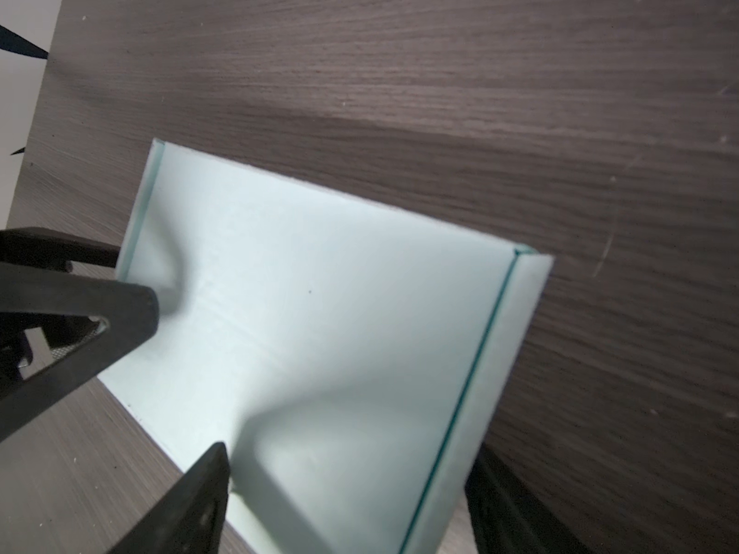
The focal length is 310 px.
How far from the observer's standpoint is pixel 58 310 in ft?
0.281

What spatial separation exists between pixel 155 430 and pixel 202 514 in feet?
0.202

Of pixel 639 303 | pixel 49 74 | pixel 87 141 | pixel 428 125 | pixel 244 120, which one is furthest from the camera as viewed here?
pixel 49 74

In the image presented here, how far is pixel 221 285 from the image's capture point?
10.0 centimetres

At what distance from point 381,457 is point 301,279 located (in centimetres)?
4.7

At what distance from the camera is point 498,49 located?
124mm

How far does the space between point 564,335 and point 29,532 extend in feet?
1.389

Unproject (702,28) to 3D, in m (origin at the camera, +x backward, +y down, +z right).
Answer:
(-0.099, -0.069, 0.098)

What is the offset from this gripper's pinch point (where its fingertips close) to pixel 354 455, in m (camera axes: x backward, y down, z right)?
(0.020, -0.011, 0.002)

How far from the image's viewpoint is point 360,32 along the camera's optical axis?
154 mm

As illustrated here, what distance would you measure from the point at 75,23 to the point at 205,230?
46.5cm

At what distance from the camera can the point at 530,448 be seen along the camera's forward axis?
0.103 m

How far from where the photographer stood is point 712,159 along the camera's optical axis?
3.70 inches

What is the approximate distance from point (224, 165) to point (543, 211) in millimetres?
110

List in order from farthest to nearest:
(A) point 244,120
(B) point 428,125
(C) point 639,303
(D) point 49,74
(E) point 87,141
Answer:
1. (D) point 49,74
2. (E) point 87,141
3. (A) point 244,120
4. (B) point 428,125
5. (C) point 639,303

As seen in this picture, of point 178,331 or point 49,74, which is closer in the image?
point 178,331

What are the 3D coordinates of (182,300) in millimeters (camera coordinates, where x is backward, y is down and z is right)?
(-108, 8, -68)

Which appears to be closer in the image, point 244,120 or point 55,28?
point 244,120

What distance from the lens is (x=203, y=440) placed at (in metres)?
0.097

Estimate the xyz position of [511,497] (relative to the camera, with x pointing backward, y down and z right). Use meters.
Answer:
(-0.073, 0.047, 0.033)

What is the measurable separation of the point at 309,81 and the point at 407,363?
0.508 feet

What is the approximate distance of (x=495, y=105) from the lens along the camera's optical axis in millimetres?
122

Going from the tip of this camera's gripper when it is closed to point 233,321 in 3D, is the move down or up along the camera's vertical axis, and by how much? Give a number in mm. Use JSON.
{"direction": "up", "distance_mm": 38}

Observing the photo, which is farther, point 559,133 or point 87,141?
point 87,141

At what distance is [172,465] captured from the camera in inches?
6.88

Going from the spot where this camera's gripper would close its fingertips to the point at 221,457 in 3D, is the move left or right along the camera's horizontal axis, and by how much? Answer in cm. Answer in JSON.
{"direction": "left", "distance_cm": 3.4}

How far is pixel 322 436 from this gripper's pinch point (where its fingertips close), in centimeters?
2.2
